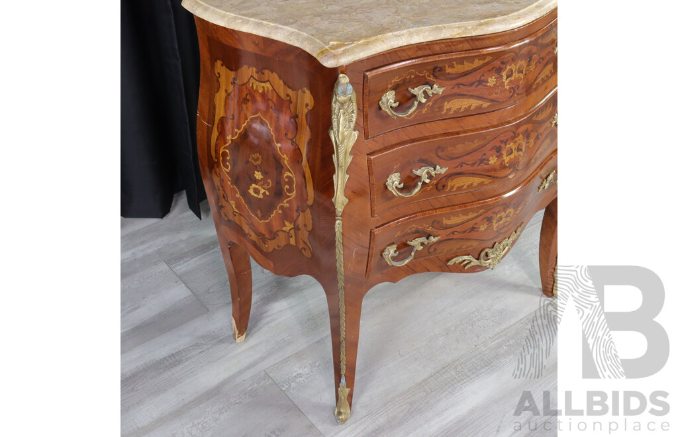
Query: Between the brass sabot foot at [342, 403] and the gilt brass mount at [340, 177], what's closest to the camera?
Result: the gilt brass mount
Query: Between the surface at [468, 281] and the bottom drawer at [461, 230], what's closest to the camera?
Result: the bottom drawer at [461, 230]
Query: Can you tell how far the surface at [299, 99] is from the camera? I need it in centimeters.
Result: 164.6 centimeters
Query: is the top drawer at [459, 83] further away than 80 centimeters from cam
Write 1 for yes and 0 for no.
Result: 1
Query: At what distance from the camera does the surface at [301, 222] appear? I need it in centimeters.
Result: 178.0 centimeters
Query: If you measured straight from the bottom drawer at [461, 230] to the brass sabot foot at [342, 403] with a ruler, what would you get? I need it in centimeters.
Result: 51.8 centimeters
